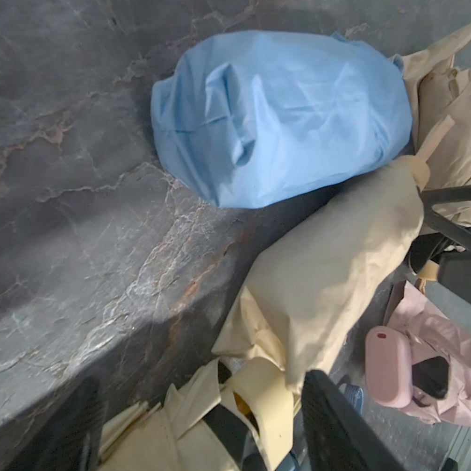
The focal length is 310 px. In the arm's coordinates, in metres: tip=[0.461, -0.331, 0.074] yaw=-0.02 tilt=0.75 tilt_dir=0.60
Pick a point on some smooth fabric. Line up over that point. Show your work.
Smooth fabric: pixel (281, 113)
Going straight down, the gripper lands at: (126, 334)
Gap right in the picture ~ 0.037 m
Gap up in the picture ~ 0.084 m
Picture right, in the arm's axes = (cos(yaw), sin(yaw)) = (cos(-0.02), sin(-0.02)) = (1.000, -0.020)
Picture up, in the arm's axes = (-sin(yaw), cos(yaw)) = (0.020, 1.000)
Move = gap right * picture right + gap up * picture up = 0.037 * (1.000, -0.020) + 0.084 * (0.020, 1.000) = (0.039, 0.083) m
New position = tip + move = (0.461, -0.331) + (0.039, 0.083) = (0.500, -0.248) m
Length of the move = sqrt(0.039**2 + 0.083**2) = 0.092 m
Lined up before moving (within 0.02 m)? 0.092 >= 0.02, so no
